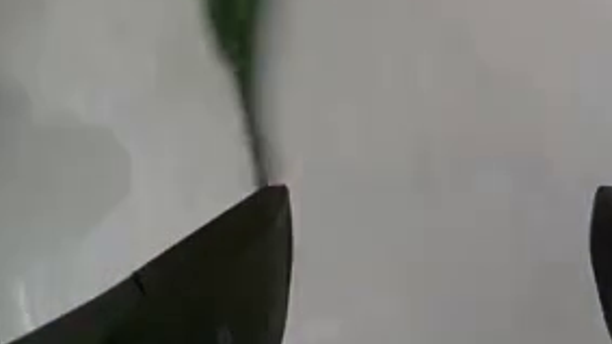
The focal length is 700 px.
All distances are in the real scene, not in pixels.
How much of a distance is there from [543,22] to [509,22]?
0.013 metres

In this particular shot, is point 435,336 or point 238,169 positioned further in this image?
point 238,169

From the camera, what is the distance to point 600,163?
0.232 metres

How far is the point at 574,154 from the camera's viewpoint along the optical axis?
23.7 centimetres

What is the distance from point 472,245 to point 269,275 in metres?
0.180

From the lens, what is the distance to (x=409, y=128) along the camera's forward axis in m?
0.273

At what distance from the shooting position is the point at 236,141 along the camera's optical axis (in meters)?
0.320

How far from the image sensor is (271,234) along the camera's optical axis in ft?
0.292

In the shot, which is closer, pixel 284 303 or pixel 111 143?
pixel 284 303

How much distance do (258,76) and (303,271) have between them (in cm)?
8.8

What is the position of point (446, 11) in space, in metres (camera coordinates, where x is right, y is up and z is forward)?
(0.055, 0.063, 0.264)

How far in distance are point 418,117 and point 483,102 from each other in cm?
2.7

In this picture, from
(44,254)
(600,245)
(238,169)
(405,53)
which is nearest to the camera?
(600,245)

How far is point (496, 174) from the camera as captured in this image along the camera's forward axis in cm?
25.3

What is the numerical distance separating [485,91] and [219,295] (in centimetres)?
20.2

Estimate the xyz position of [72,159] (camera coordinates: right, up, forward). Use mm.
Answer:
(-121, 8, 381)

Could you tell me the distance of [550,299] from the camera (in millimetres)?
241

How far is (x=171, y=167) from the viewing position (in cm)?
34.2

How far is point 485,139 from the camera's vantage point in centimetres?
25.5

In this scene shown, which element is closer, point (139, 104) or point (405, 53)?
point (405, 53)

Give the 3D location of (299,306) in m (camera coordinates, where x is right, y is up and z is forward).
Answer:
(-0.002, -0.055, 0.300)

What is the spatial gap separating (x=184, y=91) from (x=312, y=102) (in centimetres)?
7.3

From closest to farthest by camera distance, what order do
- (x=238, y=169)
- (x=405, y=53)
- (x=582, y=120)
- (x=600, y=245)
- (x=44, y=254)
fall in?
(x=600, y=245) → (x=582, y=120) → (x=405, y=53) → (x=238, y=169) → (x=44, y=254)
